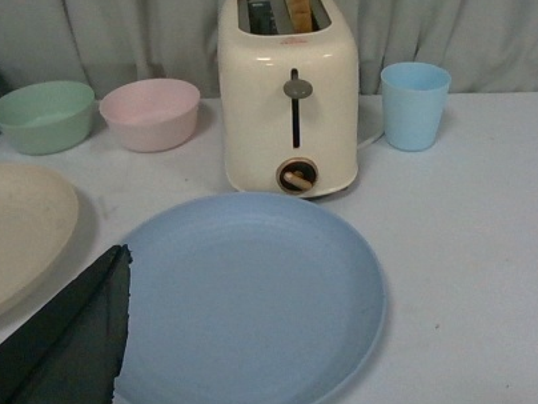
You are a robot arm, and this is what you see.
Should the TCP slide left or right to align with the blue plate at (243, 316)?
left

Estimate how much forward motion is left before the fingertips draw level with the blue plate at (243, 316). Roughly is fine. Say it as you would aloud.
twenty centimetres

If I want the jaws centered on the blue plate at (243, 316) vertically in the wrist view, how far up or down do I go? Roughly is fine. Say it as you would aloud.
down: twenty-six centimetres

